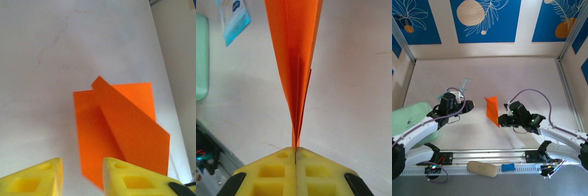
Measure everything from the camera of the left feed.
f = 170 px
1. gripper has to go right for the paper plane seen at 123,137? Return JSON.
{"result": true}
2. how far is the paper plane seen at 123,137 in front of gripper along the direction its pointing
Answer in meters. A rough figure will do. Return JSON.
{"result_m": 0.08}
